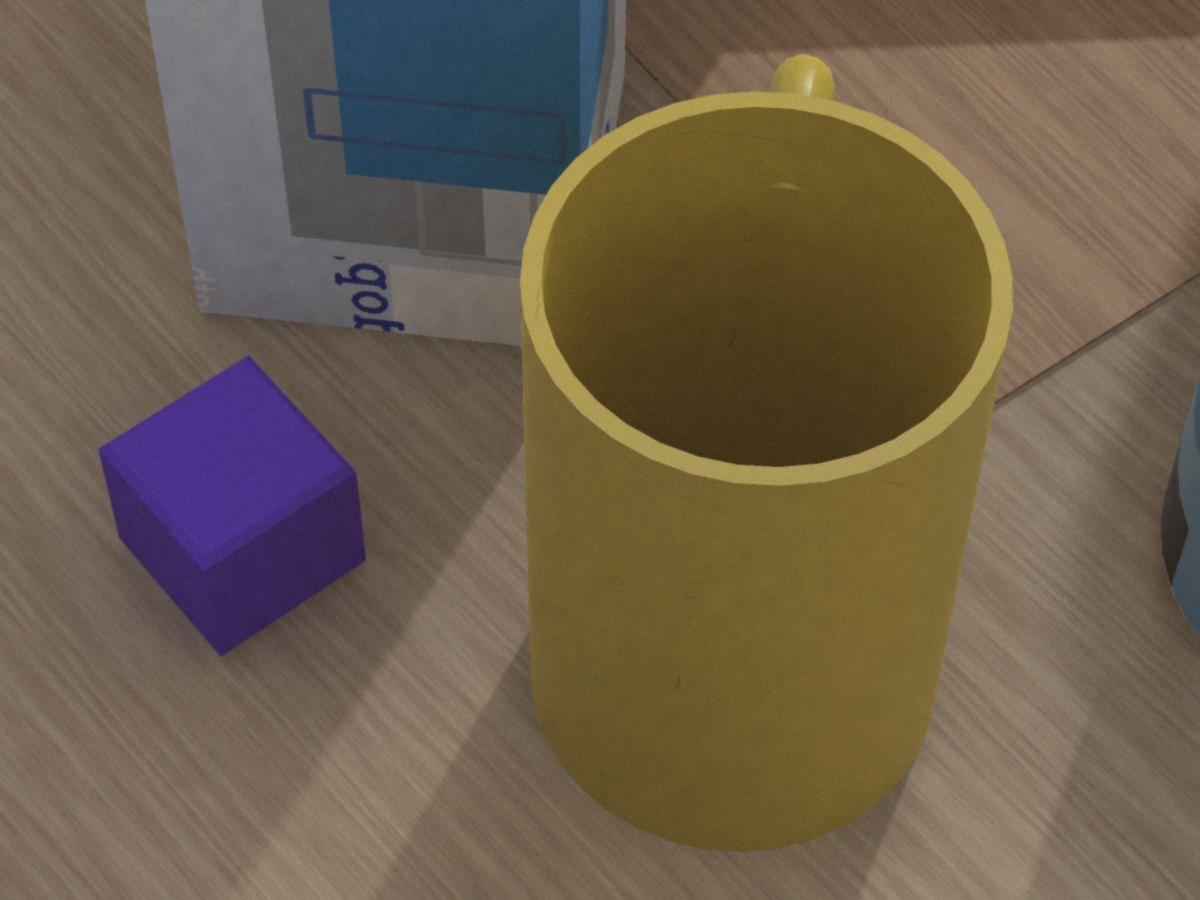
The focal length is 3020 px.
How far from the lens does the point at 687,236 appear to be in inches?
18.50

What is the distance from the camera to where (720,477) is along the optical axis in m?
0.410

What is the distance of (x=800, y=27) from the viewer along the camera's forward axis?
60.2cm

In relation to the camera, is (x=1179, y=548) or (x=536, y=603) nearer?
(x=536, y=603)

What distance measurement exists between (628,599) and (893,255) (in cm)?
6.8

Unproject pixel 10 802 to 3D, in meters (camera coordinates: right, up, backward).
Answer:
(-0.099, -0.059, -0.506)

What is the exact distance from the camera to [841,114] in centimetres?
44.6

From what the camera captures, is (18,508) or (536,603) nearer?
(536,603)

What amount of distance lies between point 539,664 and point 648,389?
49 millimetres

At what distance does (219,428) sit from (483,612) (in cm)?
5.7

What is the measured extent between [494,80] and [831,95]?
0.059 m

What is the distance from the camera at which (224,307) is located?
0.560m

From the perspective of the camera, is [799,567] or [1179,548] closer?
[799,567]

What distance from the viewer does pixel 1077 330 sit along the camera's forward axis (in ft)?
1.838

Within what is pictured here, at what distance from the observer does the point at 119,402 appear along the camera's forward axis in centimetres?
55.1

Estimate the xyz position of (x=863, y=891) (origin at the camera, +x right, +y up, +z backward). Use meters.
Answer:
(0.043, -0.073, -0.497)

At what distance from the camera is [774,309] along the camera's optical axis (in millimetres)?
488
